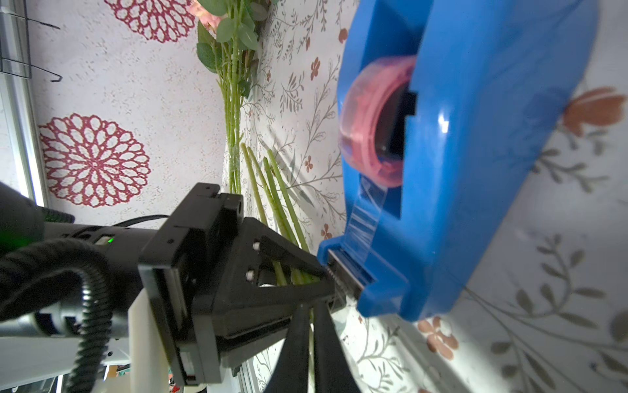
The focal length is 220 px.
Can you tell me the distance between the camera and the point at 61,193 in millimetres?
507

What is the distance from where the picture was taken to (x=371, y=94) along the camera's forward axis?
0.070m

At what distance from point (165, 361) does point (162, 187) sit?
0.604 meters

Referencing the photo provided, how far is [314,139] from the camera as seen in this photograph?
19.5 centimetres

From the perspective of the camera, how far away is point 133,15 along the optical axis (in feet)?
1.485

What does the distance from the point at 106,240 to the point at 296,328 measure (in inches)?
4.65

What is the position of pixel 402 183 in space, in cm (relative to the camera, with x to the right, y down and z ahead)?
(3.3, -0.3, 7.8)

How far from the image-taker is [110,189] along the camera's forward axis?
547 mm

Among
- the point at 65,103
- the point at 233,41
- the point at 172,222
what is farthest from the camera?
the point at 65,103

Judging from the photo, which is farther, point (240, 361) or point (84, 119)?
point (84, 119)

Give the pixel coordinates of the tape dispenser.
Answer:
[476, 170]

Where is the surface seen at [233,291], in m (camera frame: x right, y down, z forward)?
(-0.039, 0.047, 0.110)

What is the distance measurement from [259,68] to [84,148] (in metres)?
0.470

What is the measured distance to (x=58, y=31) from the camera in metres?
0.412

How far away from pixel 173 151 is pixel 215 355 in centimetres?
58.7

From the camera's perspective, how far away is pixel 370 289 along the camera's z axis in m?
0.082

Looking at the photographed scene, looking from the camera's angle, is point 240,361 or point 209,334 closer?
point 209,334

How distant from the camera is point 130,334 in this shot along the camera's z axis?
91mm
